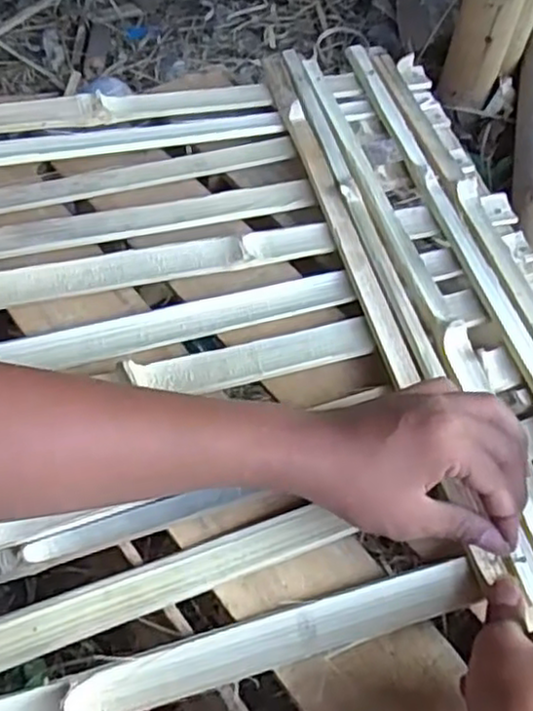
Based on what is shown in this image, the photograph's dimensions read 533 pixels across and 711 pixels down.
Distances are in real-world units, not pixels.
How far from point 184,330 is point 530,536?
265mm

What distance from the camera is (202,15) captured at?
1.27 m

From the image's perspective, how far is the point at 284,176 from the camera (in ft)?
2.02

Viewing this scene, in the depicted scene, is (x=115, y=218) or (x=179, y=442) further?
(x=115, y=218)

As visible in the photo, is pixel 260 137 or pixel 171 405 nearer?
pixel 171 405

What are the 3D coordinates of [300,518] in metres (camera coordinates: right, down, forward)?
(0.021, 0.101, 0.465)

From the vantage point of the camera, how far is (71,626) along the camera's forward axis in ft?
1.40

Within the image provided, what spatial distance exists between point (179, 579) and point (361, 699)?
4.77 inches

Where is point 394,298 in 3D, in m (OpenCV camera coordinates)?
(0.099, -0.046, 0.545)

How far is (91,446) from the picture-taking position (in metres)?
0.39

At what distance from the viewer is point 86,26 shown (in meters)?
1.21

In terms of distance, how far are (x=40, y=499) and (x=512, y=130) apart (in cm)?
103.7

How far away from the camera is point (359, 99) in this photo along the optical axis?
666mm

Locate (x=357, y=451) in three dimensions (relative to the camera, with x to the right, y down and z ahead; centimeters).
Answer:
(5.0, 5.0, 40.0)

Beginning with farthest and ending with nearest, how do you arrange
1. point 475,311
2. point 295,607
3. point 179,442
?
point 475,311 → point 295,607 → point 179,442

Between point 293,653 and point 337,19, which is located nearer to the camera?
point 293,653

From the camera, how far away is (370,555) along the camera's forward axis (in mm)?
473

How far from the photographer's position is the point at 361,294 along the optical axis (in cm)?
54.1

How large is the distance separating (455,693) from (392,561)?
0.08m

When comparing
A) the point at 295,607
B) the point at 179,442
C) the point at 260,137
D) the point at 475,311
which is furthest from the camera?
the point at 260,137

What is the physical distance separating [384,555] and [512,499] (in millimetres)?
95

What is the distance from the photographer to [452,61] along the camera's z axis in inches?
44.23

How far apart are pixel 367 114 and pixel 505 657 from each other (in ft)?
1.57
